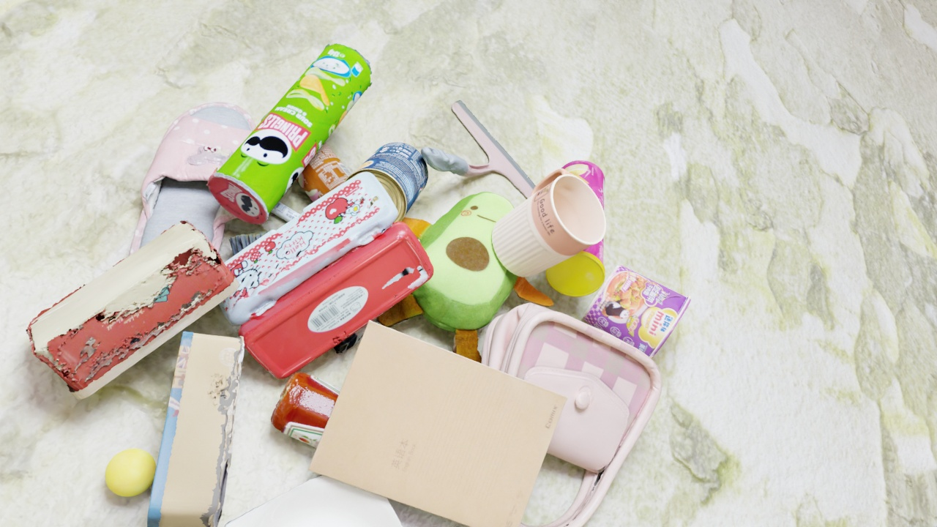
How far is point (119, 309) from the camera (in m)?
0.570
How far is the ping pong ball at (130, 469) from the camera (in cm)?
58.3
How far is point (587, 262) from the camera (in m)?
0.850
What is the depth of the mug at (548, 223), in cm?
76.5
